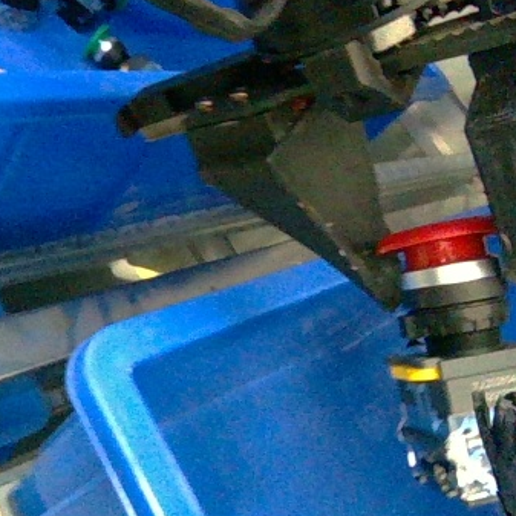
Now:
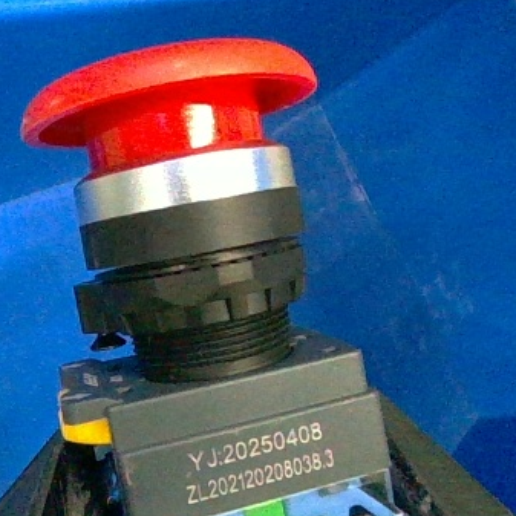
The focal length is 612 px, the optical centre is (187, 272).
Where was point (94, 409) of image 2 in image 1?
moved
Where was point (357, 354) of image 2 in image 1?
moved
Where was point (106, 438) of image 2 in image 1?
moved
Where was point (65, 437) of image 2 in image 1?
on the gripper
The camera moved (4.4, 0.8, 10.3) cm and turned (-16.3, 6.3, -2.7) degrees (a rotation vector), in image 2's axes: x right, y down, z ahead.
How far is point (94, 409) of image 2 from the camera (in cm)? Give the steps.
In image 1: it moved, so can't triangulate
Estimated depth ≈ 7.7 cm
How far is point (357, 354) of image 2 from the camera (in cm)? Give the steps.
In image 1: it moved, so can't triangulate
Estimated depth ≈ 8.1 cm
